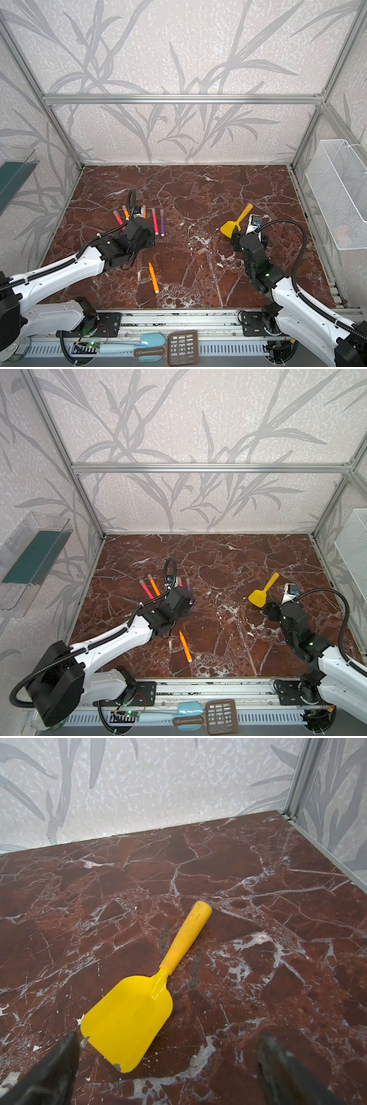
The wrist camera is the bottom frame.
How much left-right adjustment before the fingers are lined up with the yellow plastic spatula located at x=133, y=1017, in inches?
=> Just about 1.2in to the left.
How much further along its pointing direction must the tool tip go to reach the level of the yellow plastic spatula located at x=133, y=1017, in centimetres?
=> Close to 9.0cm.
